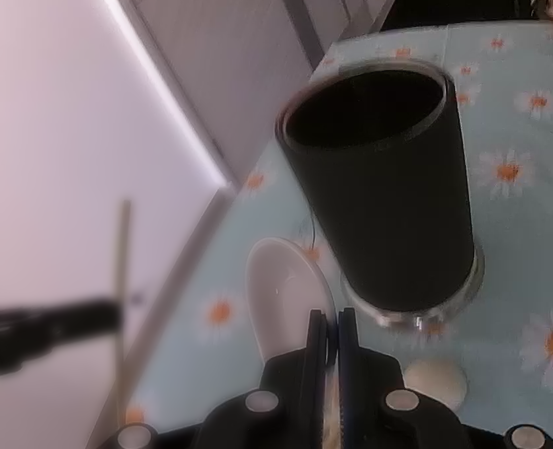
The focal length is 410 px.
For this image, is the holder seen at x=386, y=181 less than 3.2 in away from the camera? nope
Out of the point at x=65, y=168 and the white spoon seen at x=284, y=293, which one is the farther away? the point at x=65, y=168
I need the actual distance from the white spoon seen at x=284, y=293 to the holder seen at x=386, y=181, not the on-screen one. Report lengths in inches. about 3.6 in
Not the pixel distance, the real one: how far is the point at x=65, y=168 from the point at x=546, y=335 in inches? about 59.3 in
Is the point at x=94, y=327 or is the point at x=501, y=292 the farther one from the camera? the point at x=501, y=292
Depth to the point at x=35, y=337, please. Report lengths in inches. about 6.3 in
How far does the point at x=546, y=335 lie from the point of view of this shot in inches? about 9.2 in
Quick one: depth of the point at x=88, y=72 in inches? about 54.3 in
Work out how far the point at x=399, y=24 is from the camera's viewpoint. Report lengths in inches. about 30.2 in
